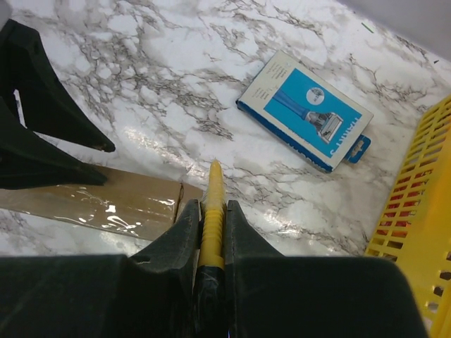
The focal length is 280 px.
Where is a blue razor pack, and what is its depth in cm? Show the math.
Location: (294, 103)
Endpoints: (257, 75), (362, 153)
Apparent size = √((362 − 257)² + (153 − 75)²) = 131 px
True size ≈ 21.2 cm
Depth = focal length × true size / apparent size = 280 × 21.2 / 131 = 45.3 cm
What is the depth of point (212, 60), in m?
0.49
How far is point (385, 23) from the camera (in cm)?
49.7
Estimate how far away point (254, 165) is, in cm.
46.1
